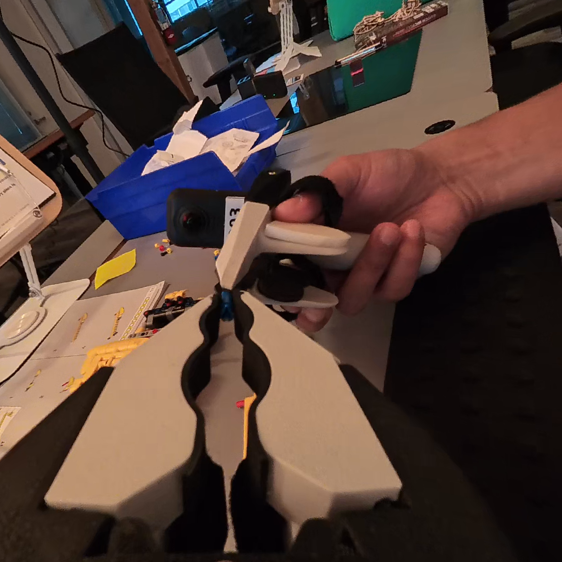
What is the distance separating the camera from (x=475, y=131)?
28.8 cm

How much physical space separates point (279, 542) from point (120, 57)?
5.839ft

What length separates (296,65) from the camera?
4.324 ft

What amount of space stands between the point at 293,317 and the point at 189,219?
113 millimetres

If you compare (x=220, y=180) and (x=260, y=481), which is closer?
(x=260, y=481)

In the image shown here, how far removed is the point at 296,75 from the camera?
3.898 feet

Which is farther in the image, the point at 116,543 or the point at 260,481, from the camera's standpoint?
the point at 260,481

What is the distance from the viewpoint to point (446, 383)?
22.5cm

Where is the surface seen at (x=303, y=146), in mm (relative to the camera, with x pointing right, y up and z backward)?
(33, 232, -699)

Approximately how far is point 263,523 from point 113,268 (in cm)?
50.4

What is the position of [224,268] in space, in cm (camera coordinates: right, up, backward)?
(-2.6, 0.5, -16.4)

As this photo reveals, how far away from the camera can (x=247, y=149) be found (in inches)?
25.37

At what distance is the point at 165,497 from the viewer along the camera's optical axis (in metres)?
0.060

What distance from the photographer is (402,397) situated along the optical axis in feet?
0.744

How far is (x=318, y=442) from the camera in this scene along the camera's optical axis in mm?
72

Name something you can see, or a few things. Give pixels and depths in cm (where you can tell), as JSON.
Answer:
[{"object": "small blue lego pin", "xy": [226, 309]}, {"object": "dark partly built assembly", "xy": [169, 309]}, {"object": "counter", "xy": [352, 347], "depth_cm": 29.5}]

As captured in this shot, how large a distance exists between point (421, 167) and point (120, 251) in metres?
0.543
